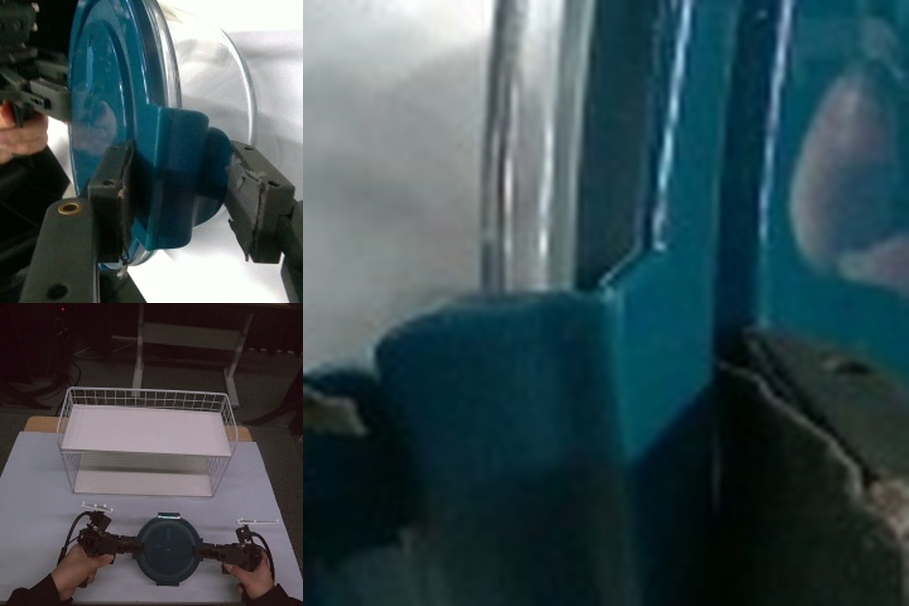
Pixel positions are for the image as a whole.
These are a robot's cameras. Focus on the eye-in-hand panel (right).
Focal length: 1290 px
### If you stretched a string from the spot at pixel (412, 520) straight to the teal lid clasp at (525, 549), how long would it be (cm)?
1.0cm

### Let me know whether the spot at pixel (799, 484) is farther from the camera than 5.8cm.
yes

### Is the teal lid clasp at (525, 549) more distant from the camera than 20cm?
no

